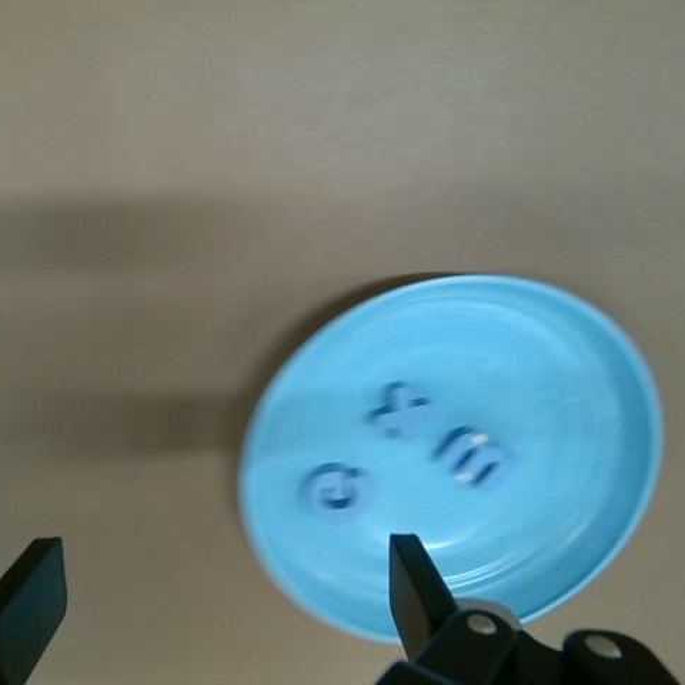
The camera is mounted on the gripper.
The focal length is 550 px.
- Compute the distance between the fingertips and the blue plate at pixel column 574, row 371. Measure in mm.
- 196 millimetres
